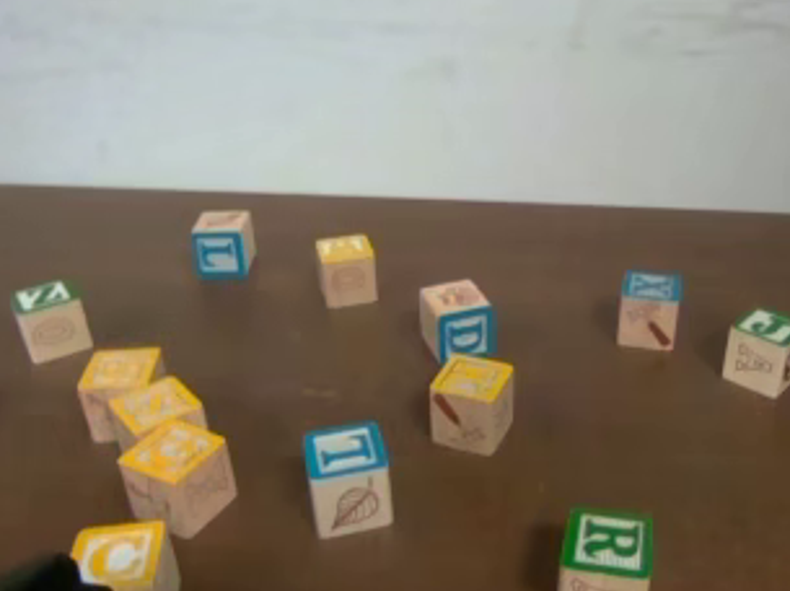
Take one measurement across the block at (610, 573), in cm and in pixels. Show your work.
Physical size: about 3.0 cm
Edges: (560, 566), (650, 579)
Size in the image = sqrt((650 - 560)^2 + (579 - 566)^2) = 91 px
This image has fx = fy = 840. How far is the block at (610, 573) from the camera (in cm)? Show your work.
Depth = focal length * physical size / size in the image = 840 * 3.0 / 91 = 27.7 cm
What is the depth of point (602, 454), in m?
0.382
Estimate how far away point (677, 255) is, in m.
0.569
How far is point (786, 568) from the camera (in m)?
0.323
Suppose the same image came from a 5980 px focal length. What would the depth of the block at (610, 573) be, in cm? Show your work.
Depth = focal length * physical size / size in the image = 5980 * 3.0 / 91 = 197.1 cm
